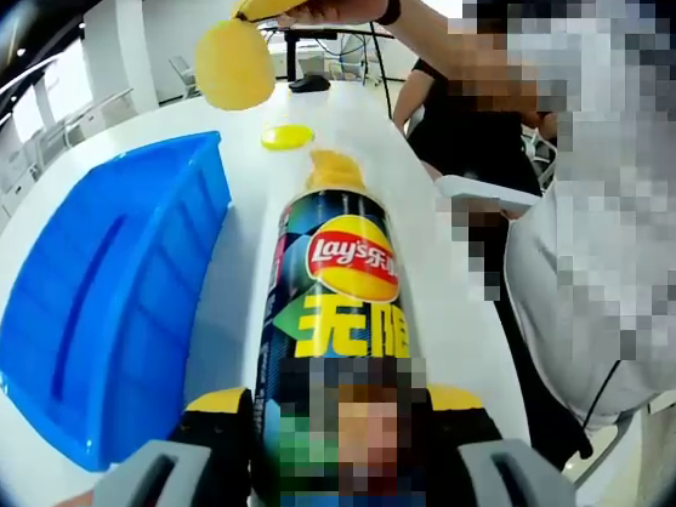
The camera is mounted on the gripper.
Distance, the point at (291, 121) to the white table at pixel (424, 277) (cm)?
31.8cm

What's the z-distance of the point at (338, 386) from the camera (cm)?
7.1cm

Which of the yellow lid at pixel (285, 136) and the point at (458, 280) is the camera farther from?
The yellow lid at pixel (285, 136)

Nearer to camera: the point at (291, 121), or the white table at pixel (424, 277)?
The white table at pixel (424, 277)

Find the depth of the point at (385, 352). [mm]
87mm

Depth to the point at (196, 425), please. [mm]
61mm

